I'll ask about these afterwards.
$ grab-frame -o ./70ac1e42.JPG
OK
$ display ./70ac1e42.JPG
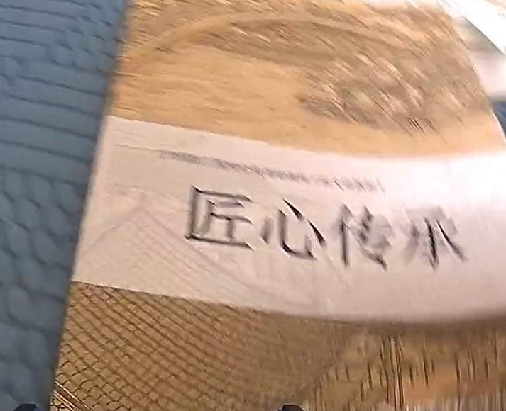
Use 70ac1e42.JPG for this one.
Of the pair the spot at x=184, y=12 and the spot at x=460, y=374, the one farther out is the spot at x=184, y=12.
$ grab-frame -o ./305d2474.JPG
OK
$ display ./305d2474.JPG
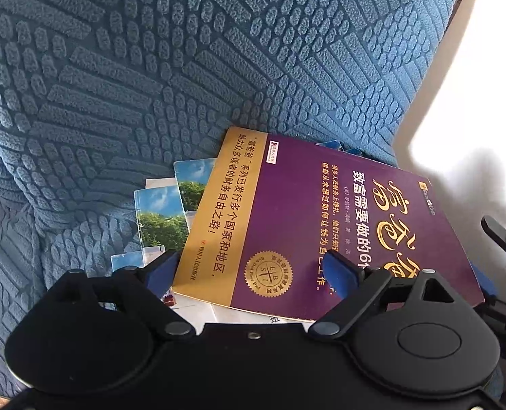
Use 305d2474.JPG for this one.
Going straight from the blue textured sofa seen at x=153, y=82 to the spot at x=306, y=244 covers 14.6 cm.
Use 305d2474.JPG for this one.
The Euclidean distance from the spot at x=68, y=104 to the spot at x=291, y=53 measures 16.0 cm.
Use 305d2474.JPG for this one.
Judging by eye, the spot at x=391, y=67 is 18.3 cm from the camera.
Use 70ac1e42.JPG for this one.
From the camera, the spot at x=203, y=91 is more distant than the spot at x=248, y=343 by 6.5 cm.
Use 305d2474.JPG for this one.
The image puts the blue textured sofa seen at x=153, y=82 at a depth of 14.9 cm.
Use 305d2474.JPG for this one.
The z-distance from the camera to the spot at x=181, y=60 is 14.5 cm.
